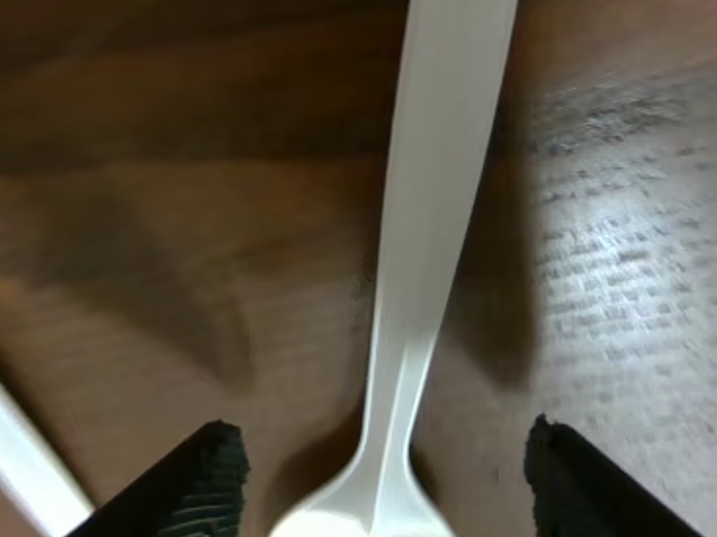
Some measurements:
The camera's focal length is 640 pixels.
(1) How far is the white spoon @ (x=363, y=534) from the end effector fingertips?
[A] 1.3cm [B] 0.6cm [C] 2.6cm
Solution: C
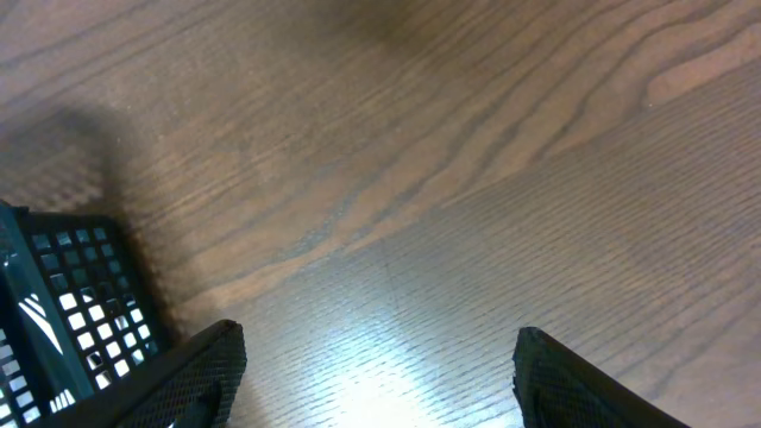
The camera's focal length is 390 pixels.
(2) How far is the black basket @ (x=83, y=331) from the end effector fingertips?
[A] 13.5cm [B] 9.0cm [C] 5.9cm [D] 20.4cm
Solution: D
